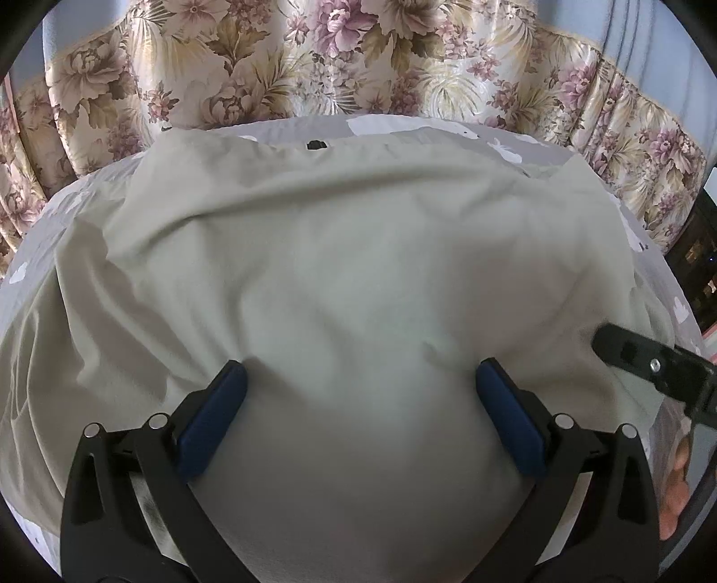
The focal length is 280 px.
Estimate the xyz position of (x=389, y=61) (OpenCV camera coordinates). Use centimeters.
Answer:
(4.8, -35.4, 32.4)

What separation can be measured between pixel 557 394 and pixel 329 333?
0.379 feet

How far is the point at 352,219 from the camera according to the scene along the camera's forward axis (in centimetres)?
12.3

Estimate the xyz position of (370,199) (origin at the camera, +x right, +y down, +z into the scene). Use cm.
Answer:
(0.6, -4.2, 12.6)

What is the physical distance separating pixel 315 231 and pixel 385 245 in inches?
1.26

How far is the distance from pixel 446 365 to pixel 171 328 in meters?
0.125

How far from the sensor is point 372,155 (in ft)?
0.452

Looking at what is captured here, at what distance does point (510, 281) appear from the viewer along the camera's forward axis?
12.0 cm

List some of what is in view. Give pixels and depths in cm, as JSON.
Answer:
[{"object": "floral curtain", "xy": [359, 67], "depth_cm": 30.8}]

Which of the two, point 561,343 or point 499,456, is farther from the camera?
point 561,343

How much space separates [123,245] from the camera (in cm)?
11.5

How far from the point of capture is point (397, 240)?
0.389 feet

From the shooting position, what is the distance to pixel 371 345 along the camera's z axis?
10.9 cm

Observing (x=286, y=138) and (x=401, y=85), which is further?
(x=401, y=85)

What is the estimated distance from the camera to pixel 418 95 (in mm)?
409

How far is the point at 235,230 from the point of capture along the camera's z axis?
11.8 centimetres

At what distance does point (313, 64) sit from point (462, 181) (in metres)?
0.361

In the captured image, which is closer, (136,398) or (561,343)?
(136,398)
